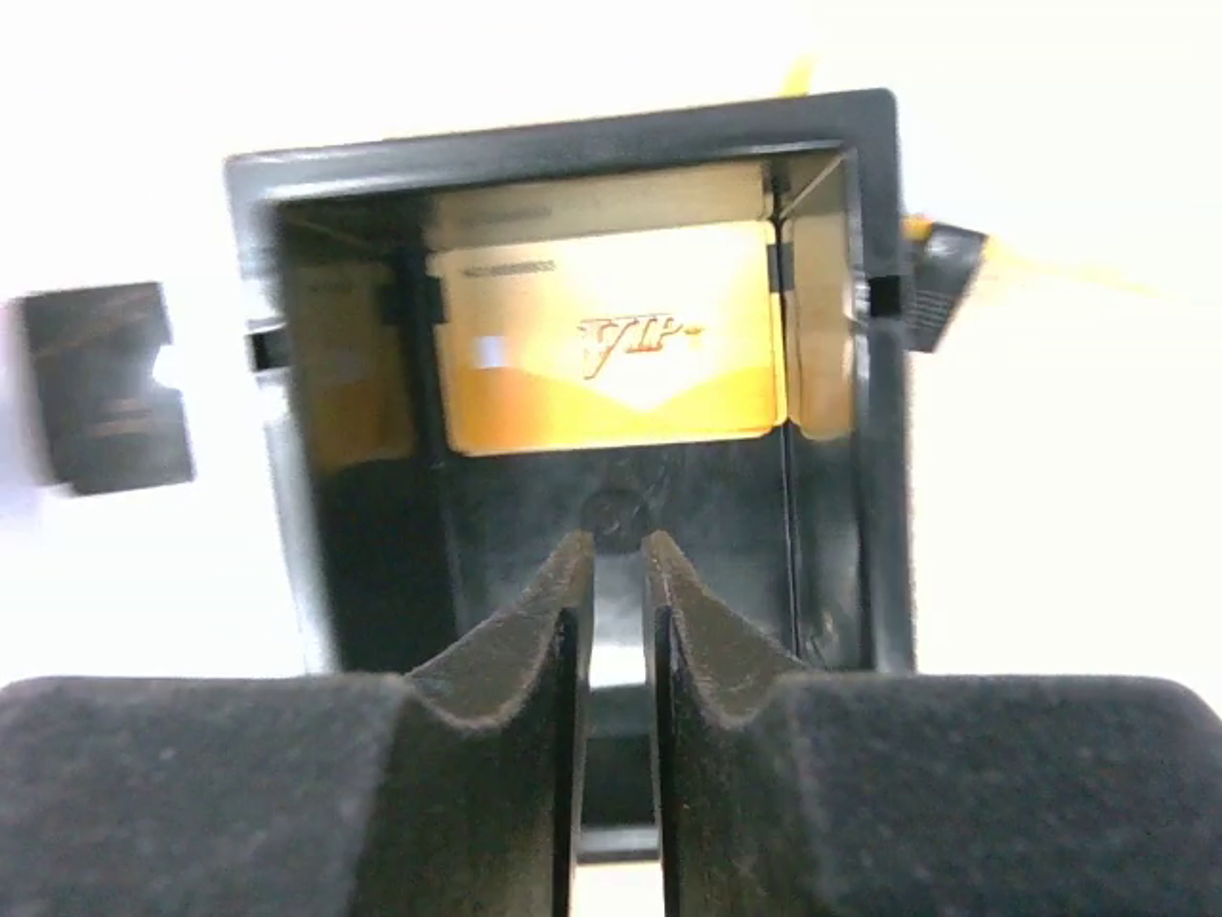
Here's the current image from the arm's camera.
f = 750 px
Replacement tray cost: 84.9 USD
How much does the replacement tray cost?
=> 84.9 USD
What distance is the object seen at (109, 383) from the camera at in mm? Roughly is fine. Tell me briefly.
=> It's roughly 217 mm from the lens.
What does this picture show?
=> It shows two dark gripper fingers over an open black tray with an orange and pale card marked VIP inside, on a bright white surface with some dark objects beside it.
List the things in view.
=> Gripper fingers, black tray, orange VIP card, dark objects on a white surface
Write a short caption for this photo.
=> A gripper reaches toward a black tray holding an orange VIP card.
How much length does the object seen at (109, 383) have in mm? Roughly is fine. Tell me briefly.
=> My estimate is 59 mm.
Which one is deeper in the image, the orange-tan credit card seen at (611, 344) or the tray seen at (571, 144)? Tell me briefly.
=> The orange-tan credit card is the farther one.
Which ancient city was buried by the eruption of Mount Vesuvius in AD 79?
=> Pompeii was buried by the eruption of Mount Vesuvius.
